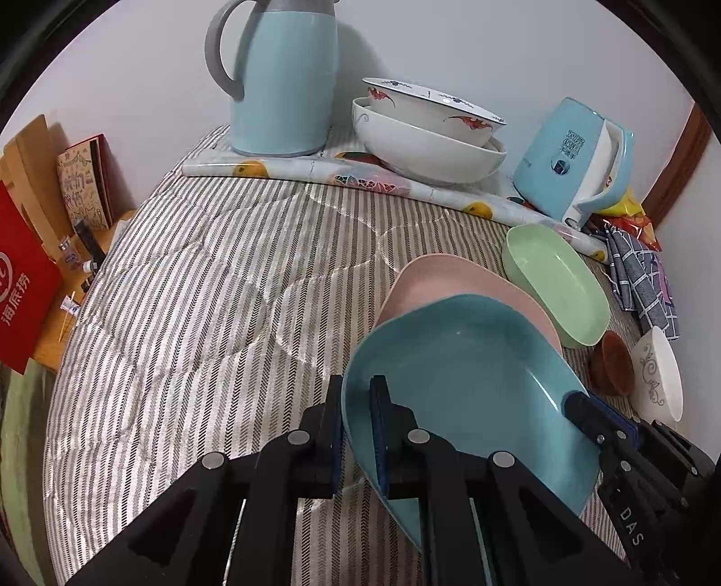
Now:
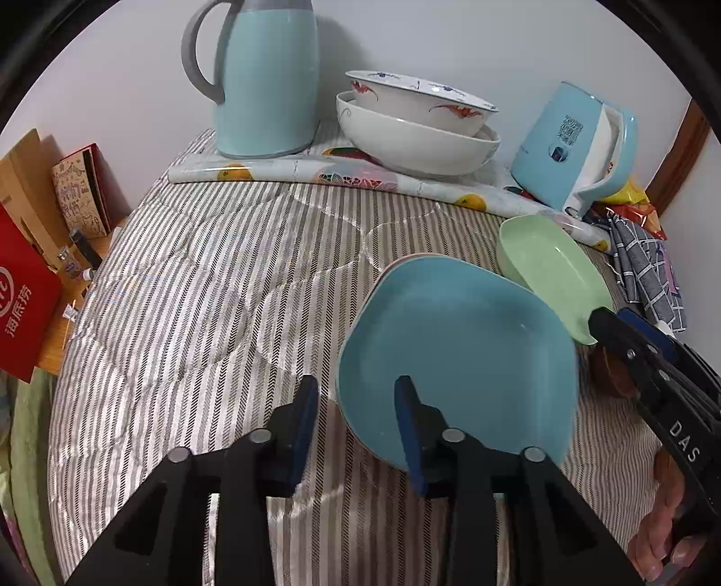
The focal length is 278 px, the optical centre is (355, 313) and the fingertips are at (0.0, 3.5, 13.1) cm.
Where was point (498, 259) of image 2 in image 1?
[504, 265]
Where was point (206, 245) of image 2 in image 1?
[222, 238]
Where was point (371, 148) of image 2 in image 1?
[385, 154]
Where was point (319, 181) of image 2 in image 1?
[334, 183]
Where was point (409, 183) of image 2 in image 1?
[421, 189]
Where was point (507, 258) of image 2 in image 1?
[514, 262]
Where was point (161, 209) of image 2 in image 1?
[174, 201]
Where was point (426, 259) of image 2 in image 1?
[441, 260]
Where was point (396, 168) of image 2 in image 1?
[407, 174]
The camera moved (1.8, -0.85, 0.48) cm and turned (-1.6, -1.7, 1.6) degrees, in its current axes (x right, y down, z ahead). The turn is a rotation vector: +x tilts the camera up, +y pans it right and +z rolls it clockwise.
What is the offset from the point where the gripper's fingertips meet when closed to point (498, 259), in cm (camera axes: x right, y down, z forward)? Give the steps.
Match in image 1: (504, 265)
Lens distortion: too large to triangulate
Depth ≈ 22.3 cm
Right of the camera ≈ 12.9 cm
Down from the camera ≈ -4.8 cm
Offset = (right, down, depth) − fingertips = (12.9, -4.8, 22.3) − (0.0, 3.5, 13.1) = (12.9, -8.3, 9.2) cm
Between the fingers? no
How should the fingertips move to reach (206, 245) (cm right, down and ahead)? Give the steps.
Match in image 1: (222, 238)
Lens distortion: too large to triangulate
Depth ≈ 20.1 cm
Right of the camera ≈ -12.4 cm
Down from the camera ≈ -5.6 cm
Offset = (right, down, depth) − fingertips = (-12.4, -5.6, 20.1) − (0.0, 3.5, 13.1) = (-12.4, -9.1, 7.0) cm
Between the fingers? no
